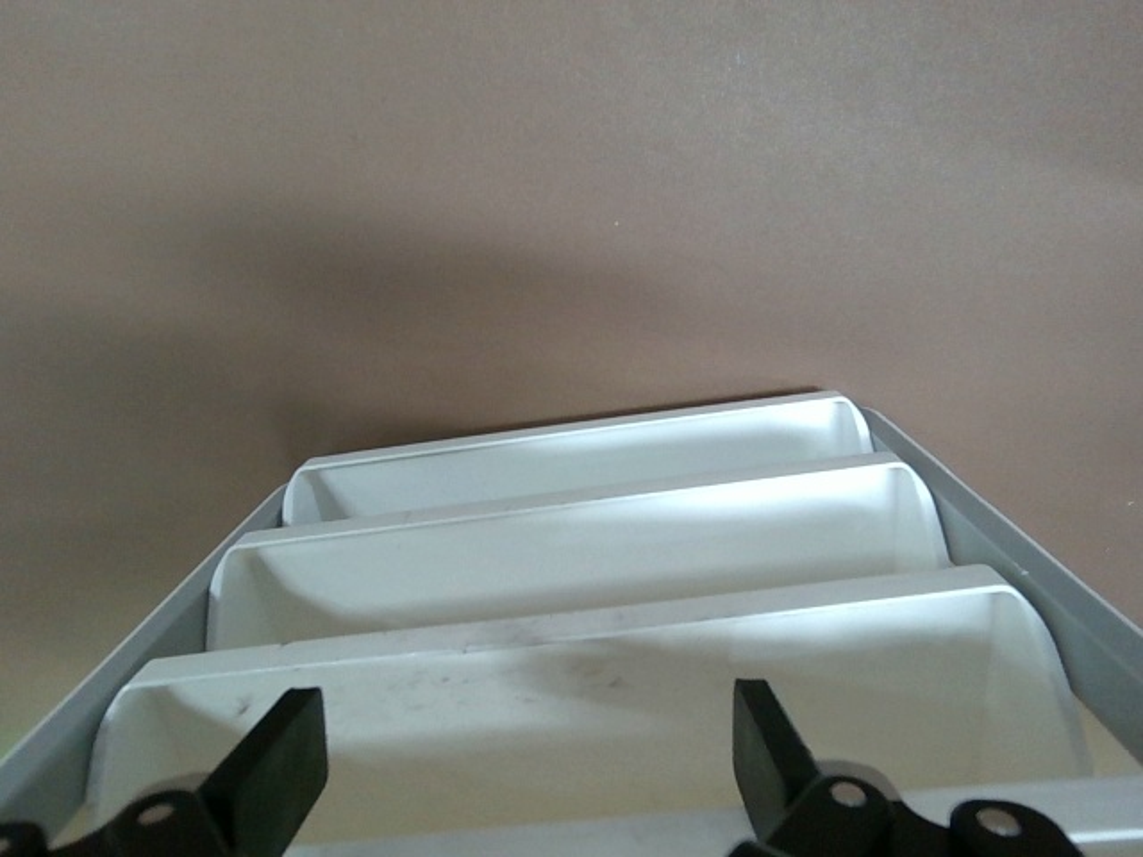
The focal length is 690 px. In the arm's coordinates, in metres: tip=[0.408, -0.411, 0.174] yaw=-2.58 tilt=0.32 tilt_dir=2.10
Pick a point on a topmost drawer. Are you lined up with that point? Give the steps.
Topmost drawer: at (600, 454)
Spot straight below the gripper: (540, 622)
Gap right in the image: about 0.020 m
Gap up in the image: about -0.009 m, ignoring height (the point only appears above the landing spot because of the viewpoint)
Image right, in the arm's axes = (cos(yaw), sin(yaw)) = (cos(-2.58), sin(-2.58)) = (-0.846, -0.533)
Image up, in the arm's axes = (-sin(yaw), cos(yaw)) = (0.533, -0.846)
Move = gap right * image right + gap up * image up = 0.020 * (-0.846, -0.533) + (-0.009) * (0.533, -0.846) = (-0.022, -0.003) m
Target = tip + move = (0.408, -0.411) + (-0.022, -0.003) = (0.386, -0.414) m
Distance to move = sqrt((-0.022)^2 + (-0.003)^2) = 0.022 m
Lined up (within 0.02 m)? 0.022 >= 0.02, so no
